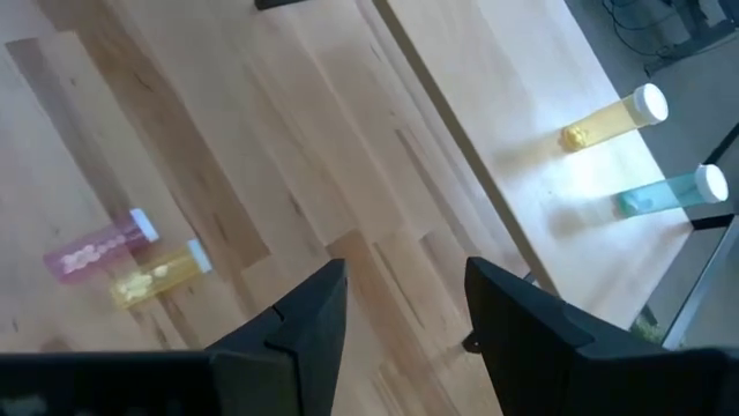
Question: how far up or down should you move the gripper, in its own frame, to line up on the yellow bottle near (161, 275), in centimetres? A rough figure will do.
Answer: Down 9 centimetres.

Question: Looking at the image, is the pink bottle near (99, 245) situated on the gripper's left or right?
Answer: Left.

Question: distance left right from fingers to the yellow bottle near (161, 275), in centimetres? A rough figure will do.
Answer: Left 17 centimetres.

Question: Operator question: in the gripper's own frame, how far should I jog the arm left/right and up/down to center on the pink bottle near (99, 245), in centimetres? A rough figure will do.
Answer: Left 21 centimetres, then down 6 centimetres.

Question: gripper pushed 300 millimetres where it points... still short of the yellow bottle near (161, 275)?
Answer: No.

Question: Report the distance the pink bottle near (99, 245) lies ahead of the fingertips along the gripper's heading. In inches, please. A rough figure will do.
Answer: 6 inches.

